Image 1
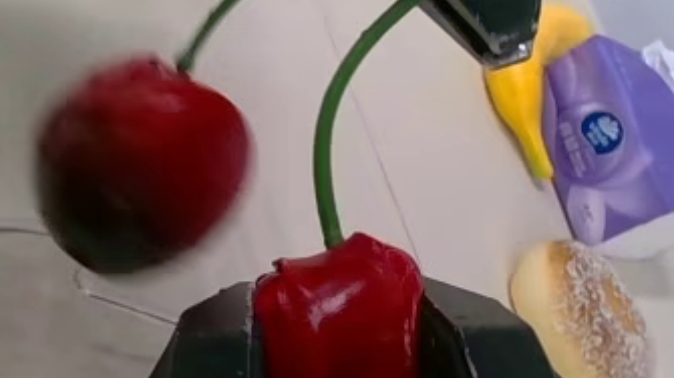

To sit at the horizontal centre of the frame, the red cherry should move right.
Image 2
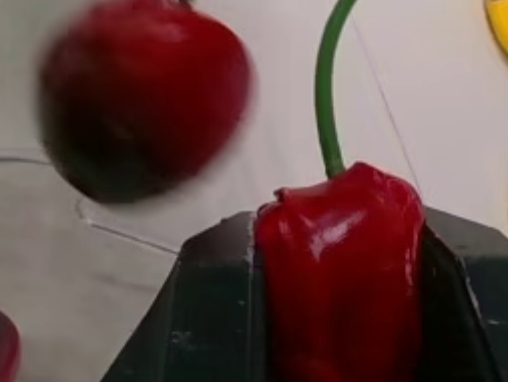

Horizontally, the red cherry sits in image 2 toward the left.
